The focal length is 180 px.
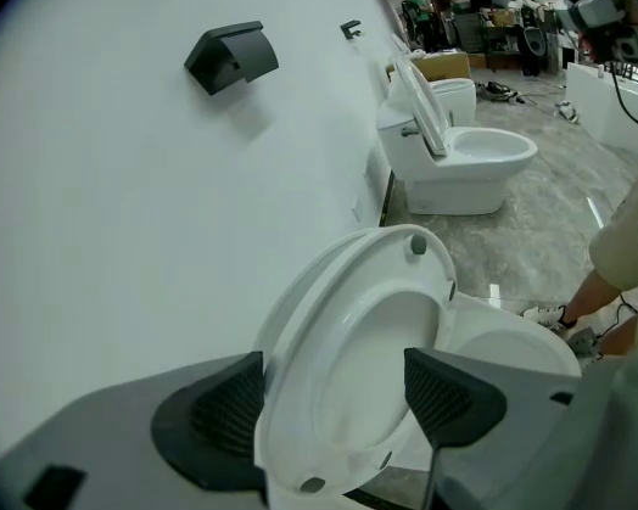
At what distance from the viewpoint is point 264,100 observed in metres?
0.427

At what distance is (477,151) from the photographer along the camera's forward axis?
0.686 metres

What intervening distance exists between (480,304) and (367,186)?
0.800 metres

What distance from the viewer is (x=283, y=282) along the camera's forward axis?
521 mm

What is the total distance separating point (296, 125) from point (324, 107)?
0.225 metres

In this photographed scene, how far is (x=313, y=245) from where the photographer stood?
0.621m

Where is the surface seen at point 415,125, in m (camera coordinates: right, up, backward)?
(0.381, 0.536, -0.607)

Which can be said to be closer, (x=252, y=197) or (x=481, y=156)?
(x=252, y=197)

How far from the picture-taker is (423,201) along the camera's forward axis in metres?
0.997

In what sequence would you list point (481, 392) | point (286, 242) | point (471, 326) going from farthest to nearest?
point (286, 242)
point (471, 326)
point (481, 392)

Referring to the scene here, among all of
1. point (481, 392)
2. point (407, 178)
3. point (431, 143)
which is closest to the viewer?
point (481, 392)

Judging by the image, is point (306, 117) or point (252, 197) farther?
point (306, 117)

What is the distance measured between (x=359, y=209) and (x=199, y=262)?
2.430 ft

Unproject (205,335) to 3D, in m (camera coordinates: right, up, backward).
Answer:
(-0.247, -0.168, -0.346)

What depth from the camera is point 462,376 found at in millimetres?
42

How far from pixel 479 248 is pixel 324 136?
0.935 metres

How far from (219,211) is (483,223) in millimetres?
1236

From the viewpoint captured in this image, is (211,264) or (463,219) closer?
(211,264)

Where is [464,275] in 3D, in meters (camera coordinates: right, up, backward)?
(0.725, -0.099, -0.755)

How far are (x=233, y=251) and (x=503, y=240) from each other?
3.979ft

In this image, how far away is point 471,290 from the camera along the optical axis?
700 mm

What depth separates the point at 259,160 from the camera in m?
0.443

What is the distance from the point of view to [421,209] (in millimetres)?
1056
